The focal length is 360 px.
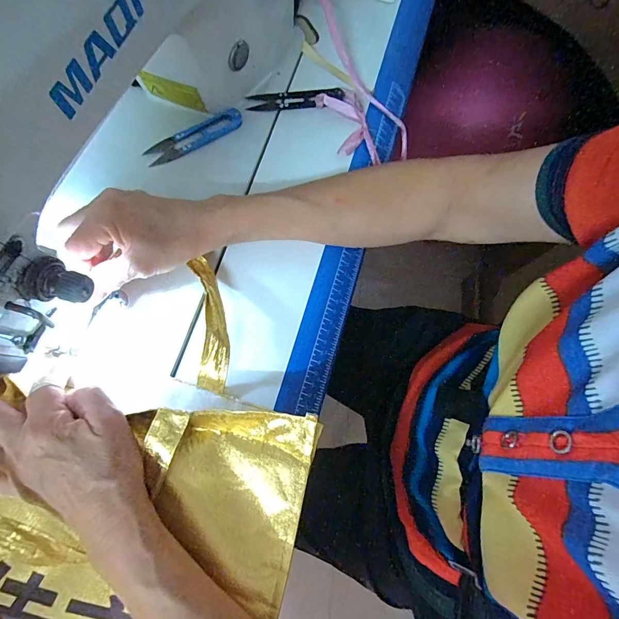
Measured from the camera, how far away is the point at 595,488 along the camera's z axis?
0.20 m

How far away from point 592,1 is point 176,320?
2.459 ft

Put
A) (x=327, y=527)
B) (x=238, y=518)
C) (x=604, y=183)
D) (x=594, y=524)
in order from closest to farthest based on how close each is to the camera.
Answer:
(x=594, y=524), (x=604, y=183), (x=238, y=518), (x=327, y=527)

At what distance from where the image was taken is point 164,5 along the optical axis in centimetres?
21.8

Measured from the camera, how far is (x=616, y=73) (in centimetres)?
59.5

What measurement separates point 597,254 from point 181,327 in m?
0.31

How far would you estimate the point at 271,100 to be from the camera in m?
0.38

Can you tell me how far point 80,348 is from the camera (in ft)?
0.98

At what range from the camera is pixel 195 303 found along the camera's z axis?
31.9 centimetres

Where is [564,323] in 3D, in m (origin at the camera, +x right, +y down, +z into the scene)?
(0.172, 0.010, 0.243)

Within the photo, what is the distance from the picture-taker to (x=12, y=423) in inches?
9.33

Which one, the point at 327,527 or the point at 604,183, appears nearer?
the point at 604,183

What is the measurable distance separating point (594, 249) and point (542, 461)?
0.14 m

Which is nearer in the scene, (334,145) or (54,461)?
(54,461)

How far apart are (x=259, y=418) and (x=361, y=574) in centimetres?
31.3

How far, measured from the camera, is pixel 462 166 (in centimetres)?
30.0

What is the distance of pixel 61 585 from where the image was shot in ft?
0.80

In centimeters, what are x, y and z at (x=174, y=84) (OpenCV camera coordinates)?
(-12.4, -20.7, 32.9)

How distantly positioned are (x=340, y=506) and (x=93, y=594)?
1.007 feet

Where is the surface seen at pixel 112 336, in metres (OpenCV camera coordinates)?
(-0.169, 0.023, 0.309)

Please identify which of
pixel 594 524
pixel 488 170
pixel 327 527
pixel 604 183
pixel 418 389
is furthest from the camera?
pixel 327 527

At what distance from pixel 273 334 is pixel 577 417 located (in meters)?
0.23

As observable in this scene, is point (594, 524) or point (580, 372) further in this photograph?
point (580, 372)
